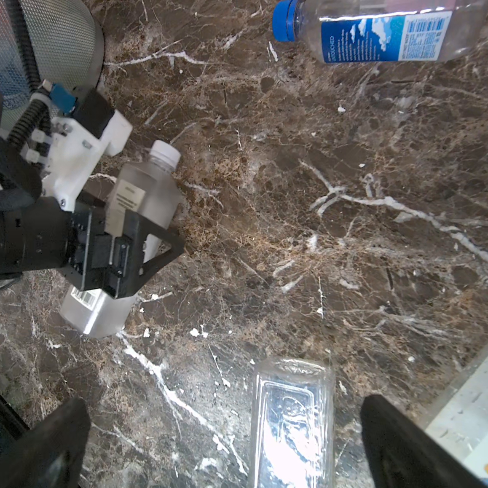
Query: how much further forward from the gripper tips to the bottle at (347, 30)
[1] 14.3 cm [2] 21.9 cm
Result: 2
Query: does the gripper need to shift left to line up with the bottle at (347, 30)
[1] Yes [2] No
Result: 2
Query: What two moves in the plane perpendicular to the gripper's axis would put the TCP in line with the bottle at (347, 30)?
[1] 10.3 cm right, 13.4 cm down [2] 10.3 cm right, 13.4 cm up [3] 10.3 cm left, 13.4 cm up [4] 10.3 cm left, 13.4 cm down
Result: 2
